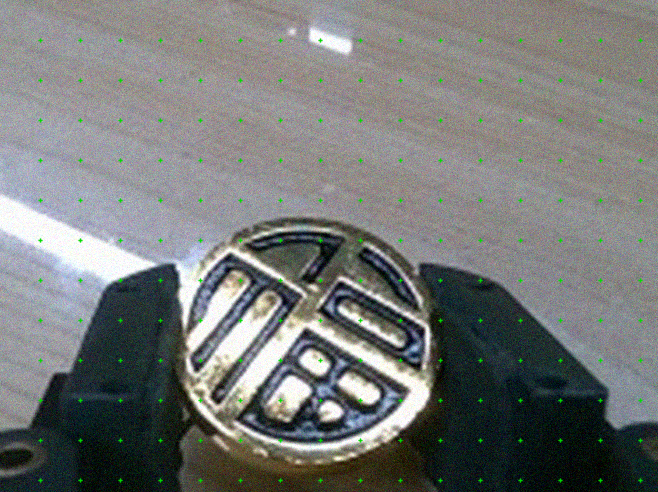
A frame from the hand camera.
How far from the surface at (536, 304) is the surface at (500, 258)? 10 mm
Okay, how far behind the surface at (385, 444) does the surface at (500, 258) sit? 52 mm
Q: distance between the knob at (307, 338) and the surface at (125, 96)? 81 mm
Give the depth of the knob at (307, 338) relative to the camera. 86 mm
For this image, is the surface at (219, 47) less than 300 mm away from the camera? Yes
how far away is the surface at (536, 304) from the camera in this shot 130 mm
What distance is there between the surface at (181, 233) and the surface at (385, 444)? 64 mm
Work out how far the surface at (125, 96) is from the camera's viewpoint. 147 mm
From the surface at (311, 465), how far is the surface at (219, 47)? 100 mm
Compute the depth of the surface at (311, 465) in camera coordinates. 80 mm
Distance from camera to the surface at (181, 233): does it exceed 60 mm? Yes
